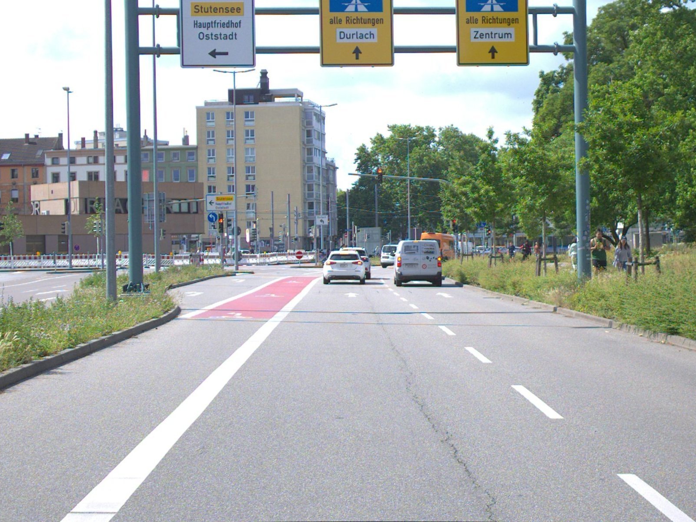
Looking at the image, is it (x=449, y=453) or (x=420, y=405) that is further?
(x=420, y=405)

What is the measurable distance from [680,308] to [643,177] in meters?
6.93

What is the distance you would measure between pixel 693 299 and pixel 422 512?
46.2 feet

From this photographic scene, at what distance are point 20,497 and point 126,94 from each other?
21885mm

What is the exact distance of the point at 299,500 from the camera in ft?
28.1

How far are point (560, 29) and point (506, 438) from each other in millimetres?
25246

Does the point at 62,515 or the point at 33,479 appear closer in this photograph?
the point at 62,515

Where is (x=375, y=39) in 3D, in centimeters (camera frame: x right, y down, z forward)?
(66, -521, 3527)

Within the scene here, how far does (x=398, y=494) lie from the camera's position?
8817 millimetres

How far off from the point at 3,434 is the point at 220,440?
1678 millimetres

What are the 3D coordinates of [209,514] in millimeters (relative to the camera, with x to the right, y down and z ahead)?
(-756, 1373, 8141)

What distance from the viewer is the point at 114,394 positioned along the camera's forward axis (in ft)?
46.9

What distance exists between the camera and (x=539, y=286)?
4046 centimetres

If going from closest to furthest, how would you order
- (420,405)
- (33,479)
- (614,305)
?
(33,479) < (420,405) < (614,305)

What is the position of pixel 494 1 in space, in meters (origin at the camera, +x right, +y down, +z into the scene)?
(3.48, -6.13, 35.44)

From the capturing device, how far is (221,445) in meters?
10.8

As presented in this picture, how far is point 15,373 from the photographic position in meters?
15.2

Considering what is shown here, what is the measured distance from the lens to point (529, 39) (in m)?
35.6

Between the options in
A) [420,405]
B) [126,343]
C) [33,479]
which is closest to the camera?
[33,479]

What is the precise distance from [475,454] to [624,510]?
7.17 ft

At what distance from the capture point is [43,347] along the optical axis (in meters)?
16.7

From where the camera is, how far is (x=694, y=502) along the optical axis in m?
8.60

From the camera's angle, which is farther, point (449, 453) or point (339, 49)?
point (339, 49)
